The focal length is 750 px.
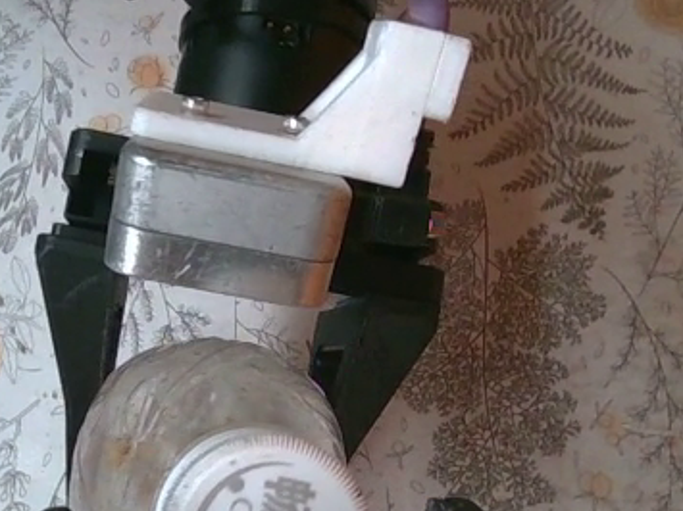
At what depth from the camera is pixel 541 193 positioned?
391 millimetres

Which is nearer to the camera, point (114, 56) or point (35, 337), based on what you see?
point (35, 337)

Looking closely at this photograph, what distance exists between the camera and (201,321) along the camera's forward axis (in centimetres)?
36.2

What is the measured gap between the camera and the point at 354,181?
0.143 metres

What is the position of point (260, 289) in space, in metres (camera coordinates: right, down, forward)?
(-0.015, 0.006, 0.133)

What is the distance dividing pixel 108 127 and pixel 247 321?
12.6 cm

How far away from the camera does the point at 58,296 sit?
0.599ft

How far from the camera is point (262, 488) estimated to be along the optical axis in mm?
92

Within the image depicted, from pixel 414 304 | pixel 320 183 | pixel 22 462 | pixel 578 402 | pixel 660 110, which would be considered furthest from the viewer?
pixel 660 110

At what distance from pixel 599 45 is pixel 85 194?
31.2cm

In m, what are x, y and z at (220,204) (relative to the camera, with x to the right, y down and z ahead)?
(-0.021, -0.009, 0.127)

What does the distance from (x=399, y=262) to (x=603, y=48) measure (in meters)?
0.268

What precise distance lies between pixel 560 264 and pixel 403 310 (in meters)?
0.208

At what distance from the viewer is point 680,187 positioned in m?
0.397

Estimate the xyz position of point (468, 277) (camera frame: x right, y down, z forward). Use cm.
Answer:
(6.1, 1.1, 37.8)

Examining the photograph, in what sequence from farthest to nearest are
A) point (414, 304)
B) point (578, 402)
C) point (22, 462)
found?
point (578, 402) → point (22, 462) → point (414, 304)

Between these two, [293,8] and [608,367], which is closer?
[293,8]

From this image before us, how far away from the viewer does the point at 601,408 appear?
36.8cm

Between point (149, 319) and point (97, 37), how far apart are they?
6.17 inches

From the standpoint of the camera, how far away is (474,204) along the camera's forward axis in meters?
0.387

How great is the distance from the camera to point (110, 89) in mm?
386

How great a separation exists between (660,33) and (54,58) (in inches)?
12.51
